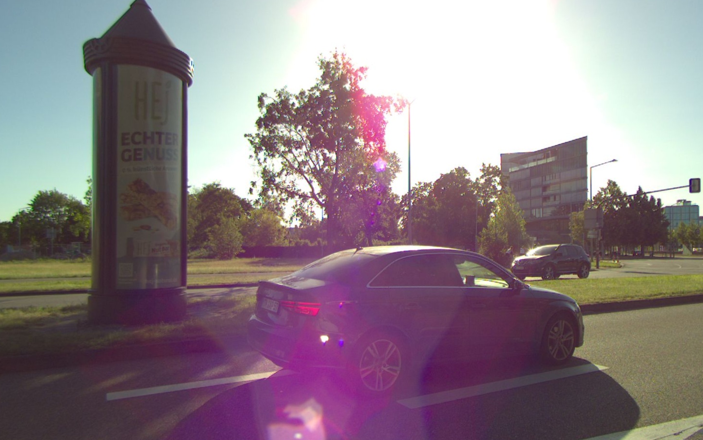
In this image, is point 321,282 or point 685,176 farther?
point 685,176

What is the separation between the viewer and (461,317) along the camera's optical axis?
498cm

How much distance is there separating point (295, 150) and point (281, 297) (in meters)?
21.3

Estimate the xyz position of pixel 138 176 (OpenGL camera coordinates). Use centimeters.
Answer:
(-337, 65, -767)

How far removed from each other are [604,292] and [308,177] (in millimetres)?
15504

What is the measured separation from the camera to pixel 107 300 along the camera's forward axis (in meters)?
7.42

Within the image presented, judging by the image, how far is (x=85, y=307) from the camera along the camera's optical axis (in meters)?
9.06

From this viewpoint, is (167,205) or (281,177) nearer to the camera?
(167,205)

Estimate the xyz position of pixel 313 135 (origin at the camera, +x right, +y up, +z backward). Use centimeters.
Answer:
(-205, 435, -2578)

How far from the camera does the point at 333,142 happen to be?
24.4 meters

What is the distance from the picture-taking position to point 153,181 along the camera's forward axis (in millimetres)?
7776

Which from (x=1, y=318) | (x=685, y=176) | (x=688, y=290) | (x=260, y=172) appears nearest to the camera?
(x=1, y=318)

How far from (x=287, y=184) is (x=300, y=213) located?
277cm

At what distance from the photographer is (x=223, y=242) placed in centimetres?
6066

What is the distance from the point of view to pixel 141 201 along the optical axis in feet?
25.1

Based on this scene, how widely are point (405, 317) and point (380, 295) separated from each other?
1.09 ft

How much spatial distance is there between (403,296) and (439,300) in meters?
0.45

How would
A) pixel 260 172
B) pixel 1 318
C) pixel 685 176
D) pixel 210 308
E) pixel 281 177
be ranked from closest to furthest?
pixel 210 308, pixel 1 318, pixel 281 177, pixel 260 172, pixel 685 176

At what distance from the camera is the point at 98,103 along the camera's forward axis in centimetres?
772

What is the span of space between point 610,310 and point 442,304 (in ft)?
22.5

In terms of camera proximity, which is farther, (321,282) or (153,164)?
(153,164)

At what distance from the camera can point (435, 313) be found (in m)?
4.90

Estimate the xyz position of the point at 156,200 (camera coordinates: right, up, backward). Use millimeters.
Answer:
(-3149, 299, -7810)
